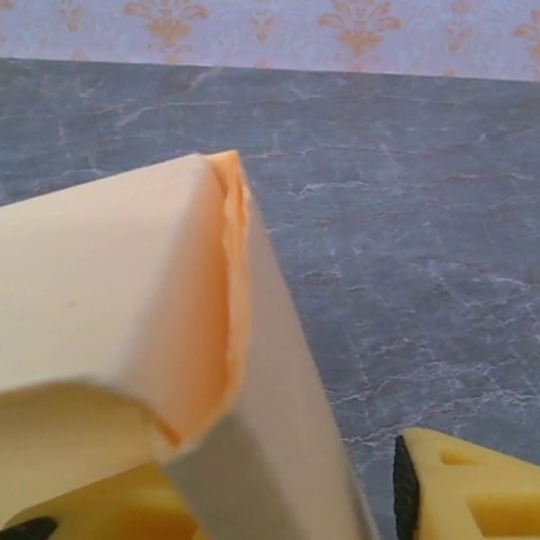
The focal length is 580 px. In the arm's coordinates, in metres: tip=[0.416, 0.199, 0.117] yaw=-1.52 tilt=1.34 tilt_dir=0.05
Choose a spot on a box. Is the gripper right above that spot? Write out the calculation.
Box: pixel (22, 302)
Spot straight below the gripper: below the image
Error right in the image ~ -0.035 m
Error up in the image ~ -0.006 m (as if seen from straight overhead; perspective puts the point's pixel above the landing spot)
Image right, in the arm's axes = (cos(yaw), sin(yaw)) = (cos(-1.52), sin(-1.52)) = (0.051, -0.999)
Image up, in the arm's axes = (-sin(yaw), cos(yaw)) = (0.999, 0.051)
Move = error right * image right + error up * image up = -0.035 * (0.051, -0.999) + (-0.006) * (0.999, 0.051) = (-0.008, 0.035) m
New position = tip + move = (0.416, 0.199) + (-0.008, 0.035) = (0.408, 0.234) m
Length of the move = sqrt((-0.008)**2 + 0.035**2) = 0.036 m
Lined up (within 0.02 m)? 0.036 >= 0.02, so no
